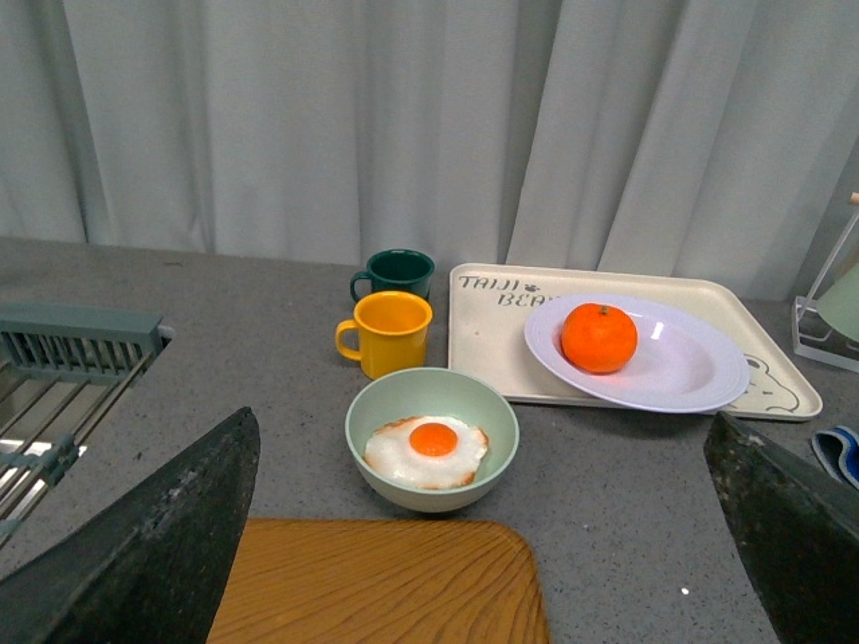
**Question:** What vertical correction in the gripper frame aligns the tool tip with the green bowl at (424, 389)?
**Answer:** 8 inches down

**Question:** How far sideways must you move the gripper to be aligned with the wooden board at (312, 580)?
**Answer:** 3 inches to the left

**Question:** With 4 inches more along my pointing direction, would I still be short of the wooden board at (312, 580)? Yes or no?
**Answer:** yes

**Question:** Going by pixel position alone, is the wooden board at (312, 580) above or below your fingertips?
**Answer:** below

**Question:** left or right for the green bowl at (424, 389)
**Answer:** left

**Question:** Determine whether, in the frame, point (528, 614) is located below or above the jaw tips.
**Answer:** below

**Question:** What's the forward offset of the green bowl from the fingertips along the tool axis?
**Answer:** 12 inches

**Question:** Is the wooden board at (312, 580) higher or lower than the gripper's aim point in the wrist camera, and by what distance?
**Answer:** 10 inches down

